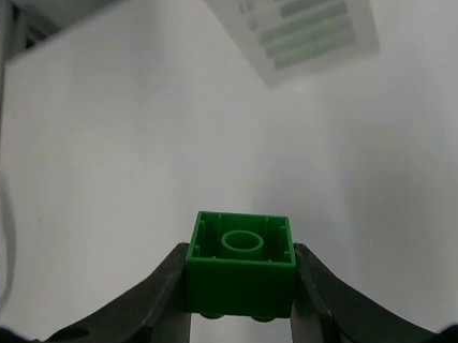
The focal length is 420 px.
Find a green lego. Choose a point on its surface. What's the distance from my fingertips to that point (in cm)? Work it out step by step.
Where the fingertips would meet: at (241, 254), depth ≈ 14.9 cm
Green lego: at (239, 256), depth ≈ 12.4 cm
Forward = object depth - fingertip depth = 12.4 - 14.9 = -2.5 cm
Right of the fingertips ≈ 0.0 cm
Down from the fingertips ≈ -0.3 cm
Distance = sqrt(forward^2 + right^2 + down^2) = sqrt((-2.5)^2 + 0.0^2 + (-0.3)^2) = 2.5 cm
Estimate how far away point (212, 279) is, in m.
0.120
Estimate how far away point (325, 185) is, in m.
0.242
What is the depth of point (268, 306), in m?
0.122
